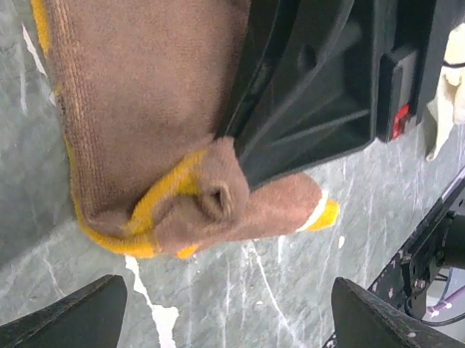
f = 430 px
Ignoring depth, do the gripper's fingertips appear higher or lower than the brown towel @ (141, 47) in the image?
Lower.
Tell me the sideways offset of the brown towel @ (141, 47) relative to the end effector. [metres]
Left by 0.036 m.
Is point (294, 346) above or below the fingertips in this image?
Below.
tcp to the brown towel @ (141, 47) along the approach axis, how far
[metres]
0.085 m.
